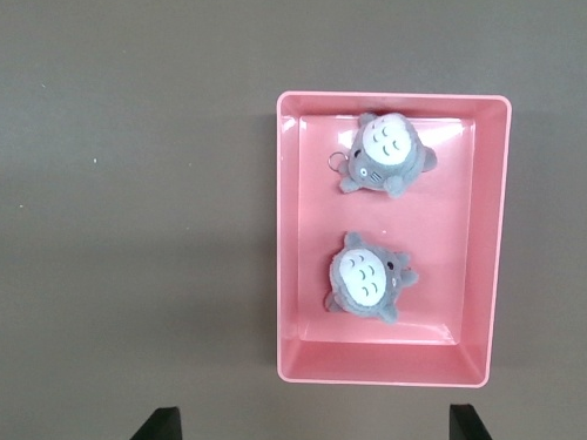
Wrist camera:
Looking at the image, does the small grey-and-white plush toy at (370, 275) sit to the right of the end effector? Return a boolean. -> True
Need depth of the small grey-and-white plush toy at (370, 275) from the camera. Report lengths in millimeters. -> That's 529 mm.
